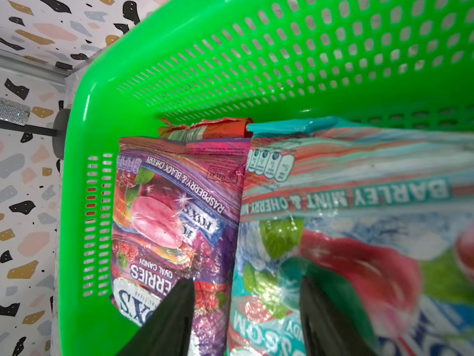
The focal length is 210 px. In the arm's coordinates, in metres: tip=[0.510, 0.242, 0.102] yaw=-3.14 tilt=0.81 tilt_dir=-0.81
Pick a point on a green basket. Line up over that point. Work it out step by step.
Green basket: at (422, 56)
Going straight down, the gripper lands at: (256, 283)
Gap right in the image ≈ 0.069 m
Gap up in the image ≈ 0.104 m
Image right, in the arm's axes = (cos(yaw), sin(yaw)) = (cos(-3.14), sin(-3.14)) = (-1.000, -0.002)
Image up, in the arm's axes = (-sin(yaw), cos(yaw)) = (0.002, -1.000)
Move = gap right × image right + gap up × image up = 0.069 × (-1.000, -0.002) + 0.104 × (0.002, -1.000) = (-0.069, -0.104) m
New position = tip + move = (0.510, 0.242) + (-0.069, -0.104) = (0.441, 0.138) m
Distance to move = √((-0.069)² + (-0.104)²) = 0.125 m
Lined up to begin with (within 0.02 m)? 0.125 ≥ 0.02, so no
